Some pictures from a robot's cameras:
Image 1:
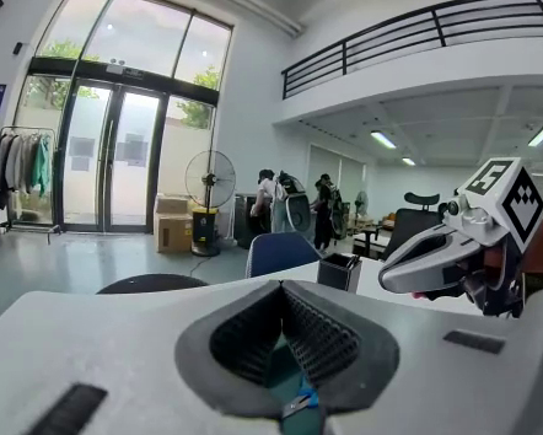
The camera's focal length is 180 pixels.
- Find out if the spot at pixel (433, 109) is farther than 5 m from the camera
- no
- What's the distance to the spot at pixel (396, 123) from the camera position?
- approximately 3.05 m
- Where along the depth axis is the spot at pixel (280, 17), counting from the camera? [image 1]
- approximately 2.77 m
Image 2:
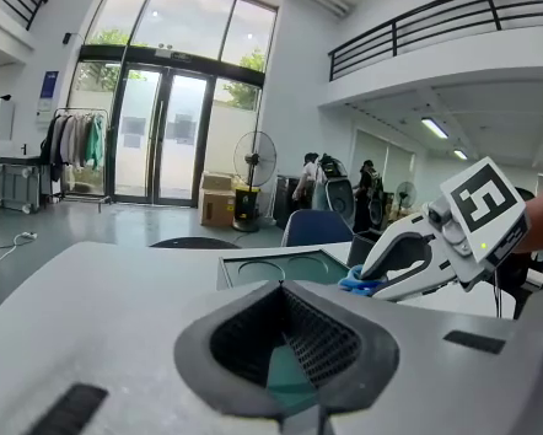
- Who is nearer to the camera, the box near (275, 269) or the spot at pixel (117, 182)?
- the box near (275, 269)
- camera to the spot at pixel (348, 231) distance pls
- approximately 0.93 m
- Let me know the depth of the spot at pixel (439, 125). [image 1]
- approximately 2.64 m
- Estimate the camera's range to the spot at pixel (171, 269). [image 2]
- approximately 0.41 m
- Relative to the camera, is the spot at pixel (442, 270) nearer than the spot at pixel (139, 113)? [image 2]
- yes
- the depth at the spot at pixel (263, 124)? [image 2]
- approximately 3.23 m
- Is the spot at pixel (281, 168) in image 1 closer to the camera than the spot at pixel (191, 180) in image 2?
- no
